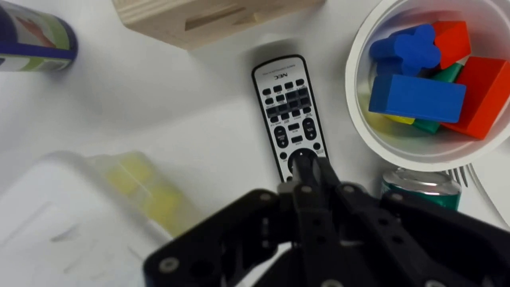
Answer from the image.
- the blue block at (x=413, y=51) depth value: 23.8cm.
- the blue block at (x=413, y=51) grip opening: 2.2cm.
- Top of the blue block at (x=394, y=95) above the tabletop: 6.1cm.
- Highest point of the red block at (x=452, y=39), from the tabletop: 3.3cm.
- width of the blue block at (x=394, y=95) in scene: 3.0cm.
